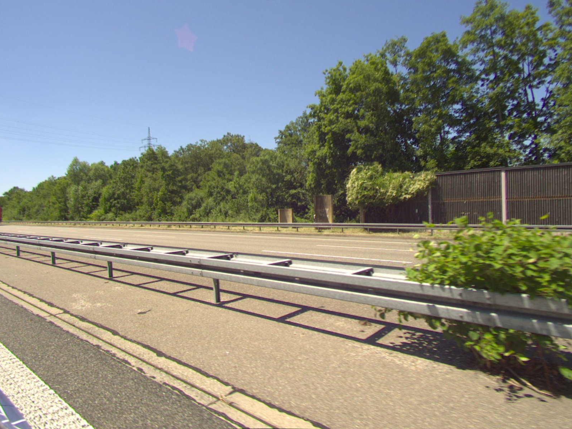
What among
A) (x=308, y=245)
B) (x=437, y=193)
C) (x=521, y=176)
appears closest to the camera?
(x=308, y=245)

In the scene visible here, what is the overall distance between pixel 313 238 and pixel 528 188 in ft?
39.6

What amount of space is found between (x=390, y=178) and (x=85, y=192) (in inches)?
2150

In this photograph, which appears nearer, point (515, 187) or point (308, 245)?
point (308, 245)

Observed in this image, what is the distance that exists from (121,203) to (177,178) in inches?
365

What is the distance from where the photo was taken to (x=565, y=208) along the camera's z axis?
18.9 m

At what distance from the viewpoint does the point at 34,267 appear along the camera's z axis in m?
10.4

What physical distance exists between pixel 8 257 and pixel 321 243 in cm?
1333

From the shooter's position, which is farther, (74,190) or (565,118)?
(74,190)

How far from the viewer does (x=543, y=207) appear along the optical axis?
63.8 ft

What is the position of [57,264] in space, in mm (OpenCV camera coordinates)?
(-7146, 1525, 10870)

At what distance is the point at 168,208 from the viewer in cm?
4440

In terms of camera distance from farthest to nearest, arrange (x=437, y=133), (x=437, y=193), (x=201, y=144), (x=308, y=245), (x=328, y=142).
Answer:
(x=201, y=144), (x=328, y=142), (x=437, y=133), (x=437, y=193), (x=308, y=245)

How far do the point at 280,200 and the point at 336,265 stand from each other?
2726cm

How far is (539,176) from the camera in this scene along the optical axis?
64.1 feet

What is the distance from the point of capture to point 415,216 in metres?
23.9

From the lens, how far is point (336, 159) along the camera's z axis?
1106 inches

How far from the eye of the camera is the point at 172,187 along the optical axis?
54530mm

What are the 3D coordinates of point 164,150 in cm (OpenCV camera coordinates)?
(-2004, -1026, 5795)

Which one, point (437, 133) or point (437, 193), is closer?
point (437, 193)

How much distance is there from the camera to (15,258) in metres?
12.9

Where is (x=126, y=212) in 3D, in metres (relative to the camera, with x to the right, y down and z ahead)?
(-24.45, -0.32, 53.81)

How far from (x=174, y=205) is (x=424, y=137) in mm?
33979
